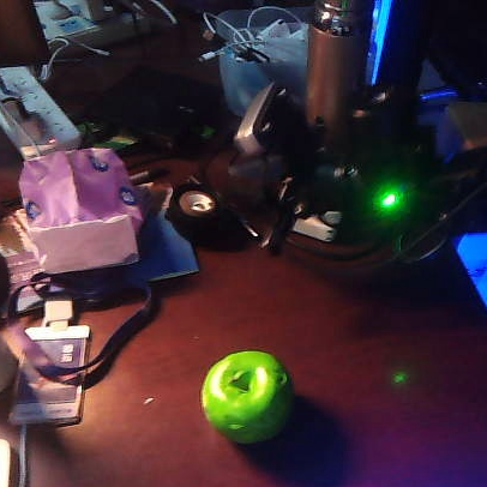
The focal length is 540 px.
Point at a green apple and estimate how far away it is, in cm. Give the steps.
Pixel: (248, 386)
Edge pixels: (247, 350), (247, 443)
Size in pixels = 443 - 350 = 93 px
True size ≈ 8.0 cm
Distance = focal length * true size / size in pixels = 540 * 8.0 / 93 = 46.5 cm
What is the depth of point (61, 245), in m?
0.553
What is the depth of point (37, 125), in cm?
71.0
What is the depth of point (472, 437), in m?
0.527
